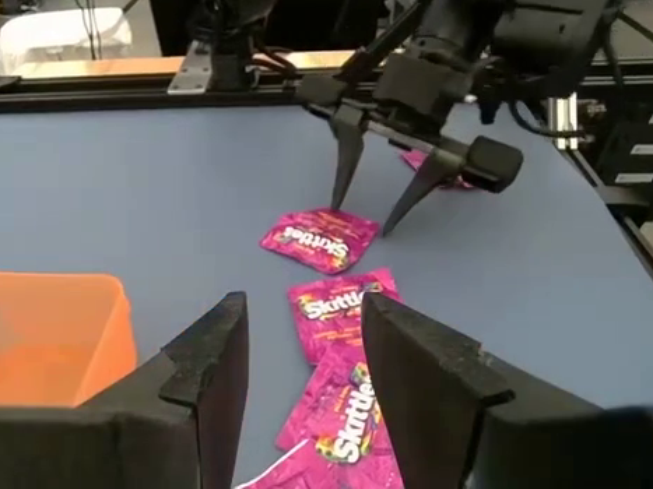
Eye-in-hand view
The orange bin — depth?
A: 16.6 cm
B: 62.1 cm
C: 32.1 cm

C

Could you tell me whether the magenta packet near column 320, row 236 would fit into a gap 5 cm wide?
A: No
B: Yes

A

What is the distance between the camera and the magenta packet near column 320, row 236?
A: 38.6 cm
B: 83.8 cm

A

